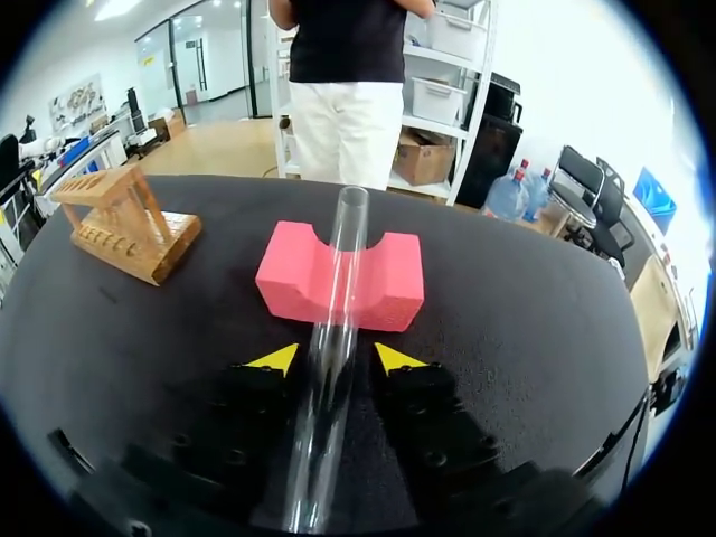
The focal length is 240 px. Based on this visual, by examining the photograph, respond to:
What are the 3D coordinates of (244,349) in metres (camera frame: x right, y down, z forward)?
(-0.056, 0.050, 0.118)

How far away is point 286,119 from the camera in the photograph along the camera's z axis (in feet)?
3.970

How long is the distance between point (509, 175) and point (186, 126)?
440.5 cm

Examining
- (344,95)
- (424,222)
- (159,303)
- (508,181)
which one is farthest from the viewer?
(508,181)

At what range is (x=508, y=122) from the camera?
3.369 ft

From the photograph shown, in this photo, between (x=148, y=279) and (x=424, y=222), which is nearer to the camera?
(x=148, y=279)

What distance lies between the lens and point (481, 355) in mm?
120

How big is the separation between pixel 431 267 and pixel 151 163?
3.296 meters

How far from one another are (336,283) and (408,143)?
4.239 ft

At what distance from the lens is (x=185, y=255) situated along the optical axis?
160 mm

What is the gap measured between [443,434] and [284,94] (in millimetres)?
1571

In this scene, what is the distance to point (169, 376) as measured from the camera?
0.099 meters

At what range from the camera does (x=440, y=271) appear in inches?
6.40

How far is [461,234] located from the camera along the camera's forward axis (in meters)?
0.193

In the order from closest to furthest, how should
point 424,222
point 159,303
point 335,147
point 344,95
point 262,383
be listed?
point 262,383, point 159,303, point 424,222, point 344,95, point 335,147

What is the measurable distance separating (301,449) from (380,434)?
0.038 m

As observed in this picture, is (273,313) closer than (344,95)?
Yes

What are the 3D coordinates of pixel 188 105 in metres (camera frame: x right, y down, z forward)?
(-2.890, -2.888, 2.971)

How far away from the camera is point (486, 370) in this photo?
0.113 meters

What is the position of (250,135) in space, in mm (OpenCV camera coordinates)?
(-1092, -1455, 2328)

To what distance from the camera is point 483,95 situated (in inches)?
32.99

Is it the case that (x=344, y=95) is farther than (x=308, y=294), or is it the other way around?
(x=344, y=95)

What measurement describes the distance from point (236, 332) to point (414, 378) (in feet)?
0.331
